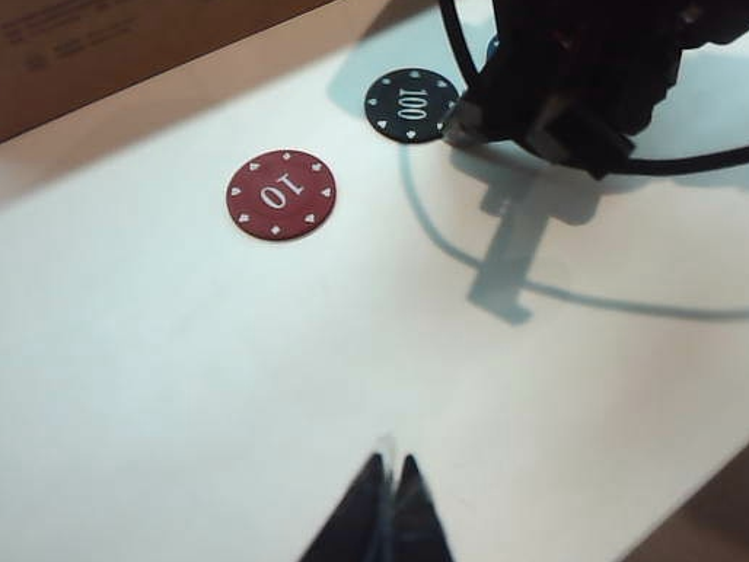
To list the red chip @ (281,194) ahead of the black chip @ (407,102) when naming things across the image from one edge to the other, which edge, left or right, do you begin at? Left
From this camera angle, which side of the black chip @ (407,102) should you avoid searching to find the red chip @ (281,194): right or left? Right
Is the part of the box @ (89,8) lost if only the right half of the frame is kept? Yes
